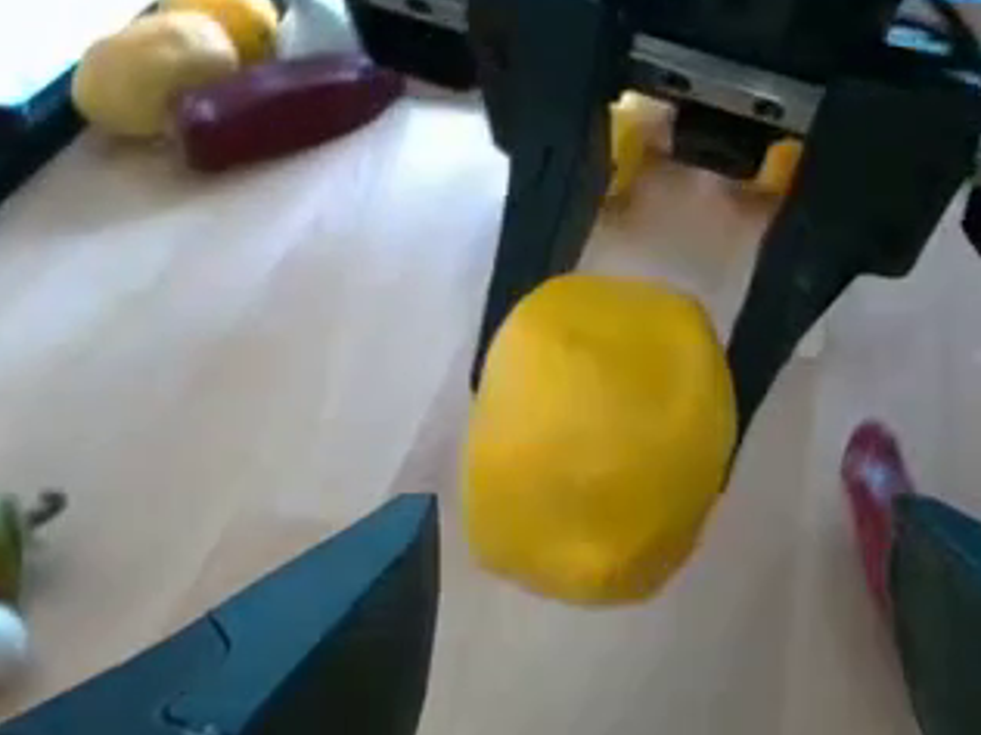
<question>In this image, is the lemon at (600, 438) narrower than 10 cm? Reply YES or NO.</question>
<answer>YES</answer>
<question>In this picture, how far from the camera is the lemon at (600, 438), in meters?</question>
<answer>approx. 0.166 m</answer>
